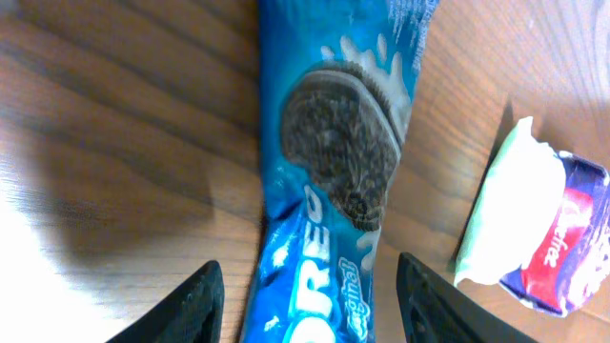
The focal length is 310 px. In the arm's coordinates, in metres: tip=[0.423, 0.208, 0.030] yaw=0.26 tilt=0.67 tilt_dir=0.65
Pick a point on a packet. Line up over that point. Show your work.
Packet: at (337, 87)
Where the gripper would land: (278, 265)
Offset right in the image ≈ 0.015 m
Offset up in the image ≈ 0.059 m
Image right, in the arm's axes = (cos(yaw), sin(yaw)) = (cos(0.26), sin(0.26)) = (0.966, 0.257)
Image up, in the arm's axes = (-sin(yaw), cos(yaw)) = (-0.257, 0.966)
Move = offset right × image right + offset up × image up = 0.015 × (0.966, 0.257) + 0.059 × (-0.257, 0.966) = (-0.001, 0.061) m
Goal = tip + move = (0.423, 0.208) + (-0.001, 0.061) = (0.422, 0.269) m
Distance to move = √((-0.001)² + 0.061²) = 0.061 m
Lined up to begin with (within 0.02 m)? 0.061 ≥ 0.02, so no
